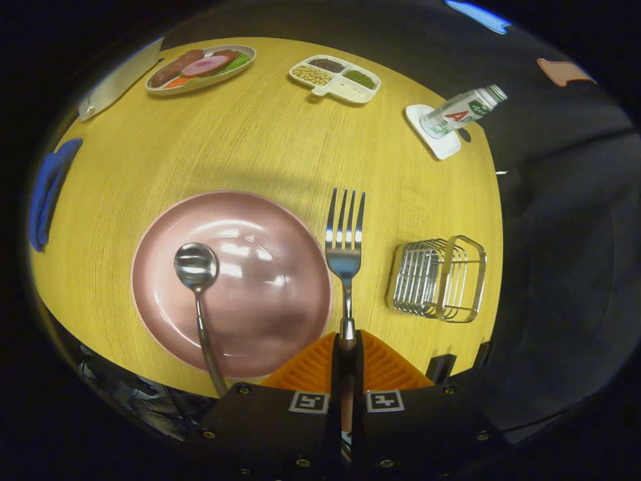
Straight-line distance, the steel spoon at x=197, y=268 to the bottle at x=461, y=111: 47.0cm.
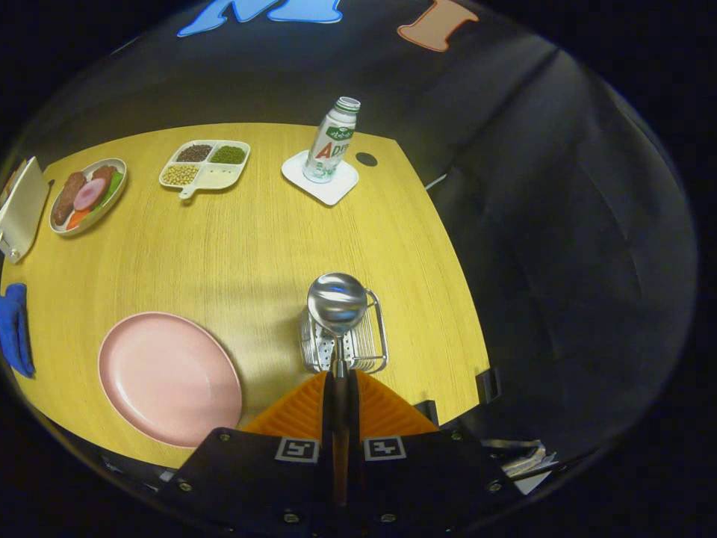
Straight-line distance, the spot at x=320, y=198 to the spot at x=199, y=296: 28.4cm.
